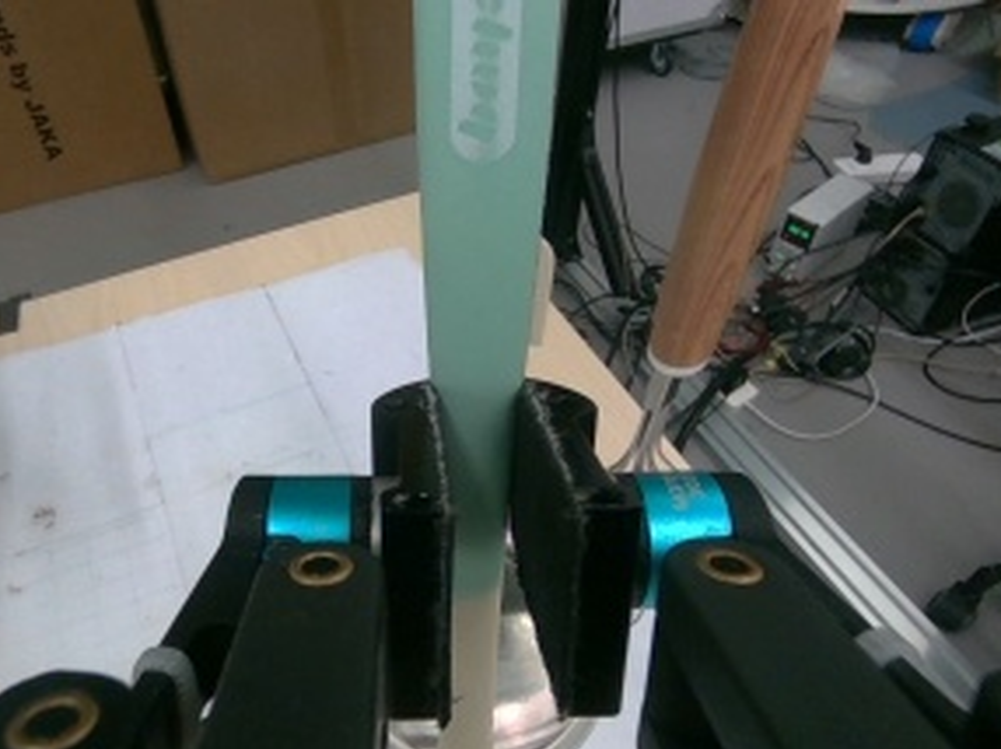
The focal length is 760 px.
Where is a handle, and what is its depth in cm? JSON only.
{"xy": [789, 40], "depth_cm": 13.5}
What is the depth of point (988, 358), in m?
1.43
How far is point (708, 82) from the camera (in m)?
2.22
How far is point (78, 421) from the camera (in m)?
0.57
